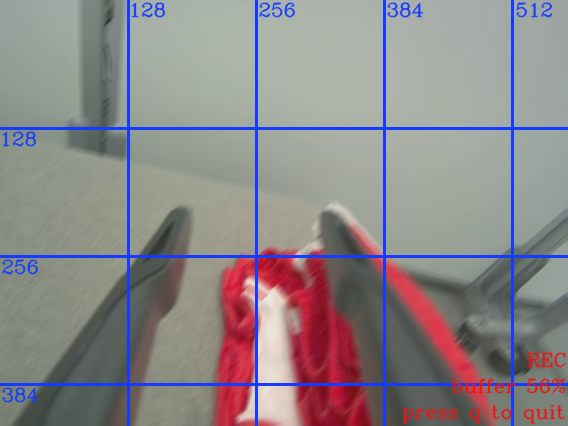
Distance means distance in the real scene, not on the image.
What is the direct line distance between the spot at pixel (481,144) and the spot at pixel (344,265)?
around 0.686 m
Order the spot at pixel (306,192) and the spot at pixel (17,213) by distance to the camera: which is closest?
the spot at pixel (17,213)
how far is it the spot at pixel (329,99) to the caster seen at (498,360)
around 0.693 m
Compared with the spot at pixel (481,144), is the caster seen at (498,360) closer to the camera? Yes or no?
no
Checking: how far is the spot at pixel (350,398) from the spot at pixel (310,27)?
around 0.504 m
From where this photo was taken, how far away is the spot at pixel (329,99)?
around 0.578 m
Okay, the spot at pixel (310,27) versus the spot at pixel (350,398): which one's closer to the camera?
the spot at pixel (350,398)
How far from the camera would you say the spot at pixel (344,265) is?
around 0.085 m
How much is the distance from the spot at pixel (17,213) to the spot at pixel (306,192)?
around 0.540 m
